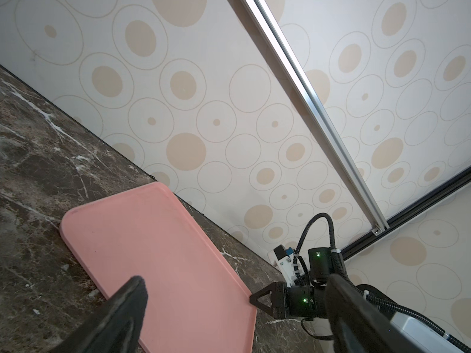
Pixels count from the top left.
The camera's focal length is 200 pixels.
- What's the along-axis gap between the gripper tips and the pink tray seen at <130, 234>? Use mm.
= 209
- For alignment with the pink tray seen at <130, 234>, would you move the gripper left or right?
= left
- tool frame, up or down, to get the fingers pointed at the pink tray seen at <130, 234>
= down
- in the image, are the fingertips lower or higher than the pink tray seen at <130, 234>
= lower
